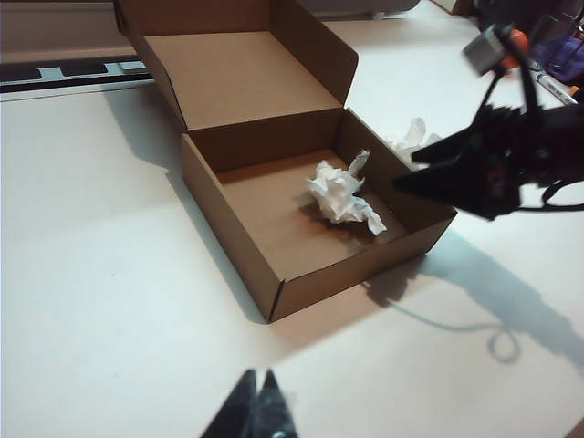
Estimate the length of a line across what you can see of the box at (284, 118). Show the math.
Physical size ≈ 22.2 cm
Endpoints: (183, 178), (352, 79)
Apparent size = √((352 - 183)² + (178 - 79)²) = 196 px
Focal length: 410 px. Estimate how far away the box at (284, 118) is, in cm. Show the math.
Distance = focal length · physical size / apparent size = 410 · 22.2 / 196 = 46.4 cm
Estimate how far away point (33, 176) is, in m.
0.39
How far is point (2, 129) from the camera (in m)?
0.42
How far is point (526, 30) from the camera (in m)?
0.88
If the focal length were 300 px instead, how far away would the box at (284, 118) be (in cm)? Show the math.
Distance = focal length · physical size / apparent size = 300 · 22.2 / 196 = 34.0 cm
